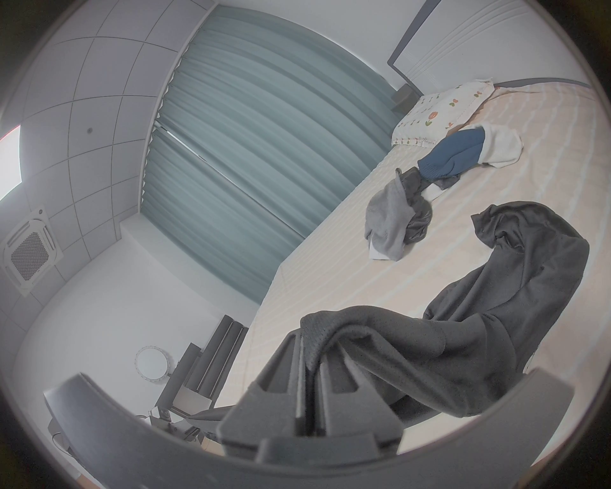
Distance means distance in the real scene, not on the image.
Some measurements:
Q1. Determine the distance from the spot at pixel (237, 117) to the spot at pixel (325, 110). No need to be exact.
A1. The spot at pixel (237, 117) and the spot at pixel (325, 110) sit about 0.8 m from each other.

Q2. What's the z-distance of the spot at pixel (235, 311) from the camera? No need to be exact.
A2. The distance from the camera to the spot at pixel (235, 311) is 2.4 m.

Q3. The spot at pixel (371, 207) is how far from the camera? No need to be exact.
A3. The distance from the camera to the spot at pixel (371, 207) is 0.4 m.

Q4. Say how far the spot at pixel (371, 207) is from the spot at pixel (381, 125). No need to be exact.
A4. A string stretched from the spot at pixel (371, 207) to the spot at pixel (381, 125) would measure 1.3 m.

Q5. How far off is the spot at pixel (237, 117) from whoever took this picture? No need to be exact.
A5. The distance between the lens and the spot at pixel (237, 117) is 1.3 m.

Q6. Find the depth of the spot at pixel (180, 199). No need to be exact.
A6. The spot at pixel (180, 199) is at a depth of 1.9 m.

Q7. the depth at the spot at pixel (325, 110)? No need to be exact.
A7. The depth of the spot at pixel (325, 110) is 1.2 m.

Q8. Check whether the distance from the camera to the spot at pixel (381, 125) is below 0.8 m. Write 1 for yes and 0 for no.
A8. 0

